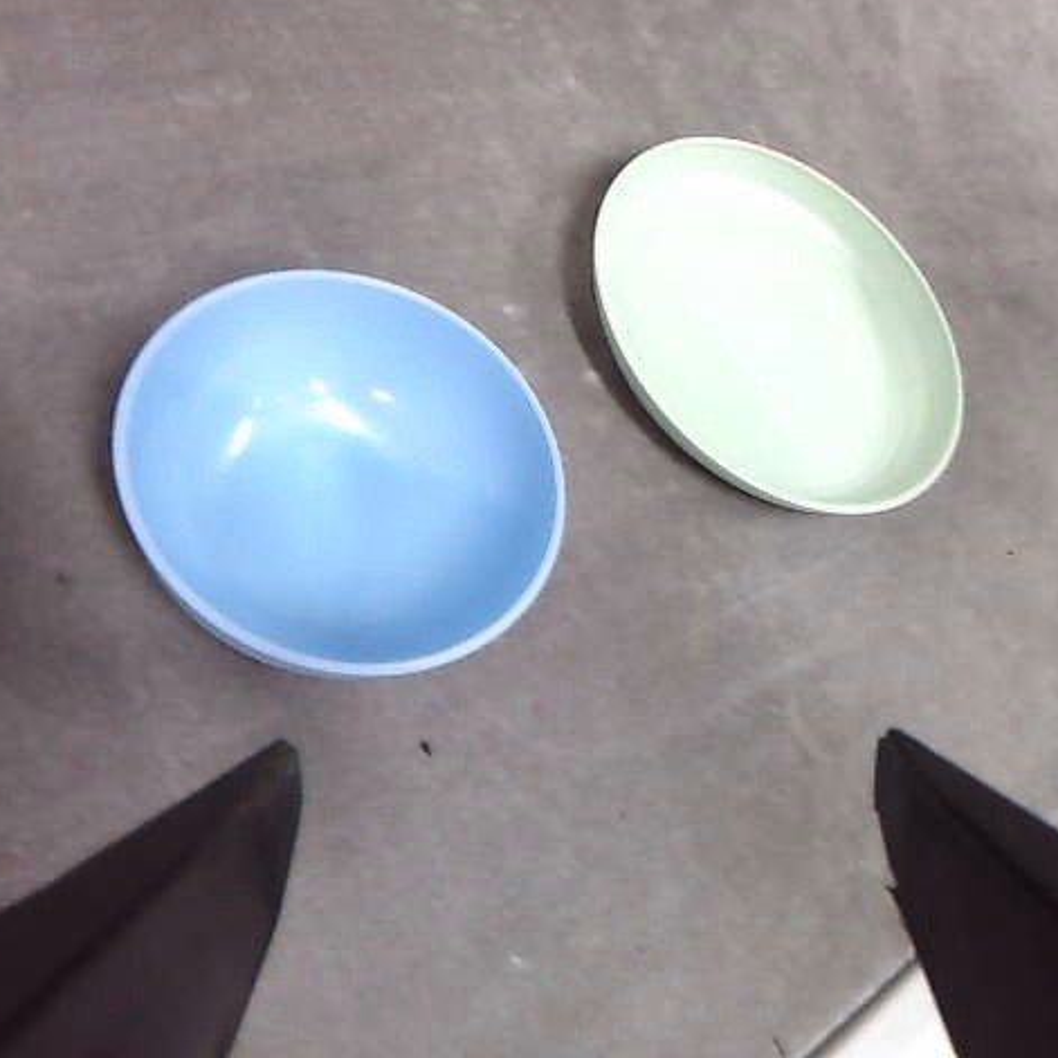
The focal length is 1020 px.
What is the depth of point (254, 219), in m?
0.391
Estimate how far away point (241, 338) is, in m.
0.324
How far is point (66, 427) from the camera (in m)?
0.328
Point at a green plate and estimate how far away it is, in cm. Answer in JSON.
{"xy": [778, 329], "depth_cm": 49.0}
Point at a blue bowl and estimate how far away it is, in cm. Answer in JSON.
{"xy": [342, 484], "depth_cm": 35.0}
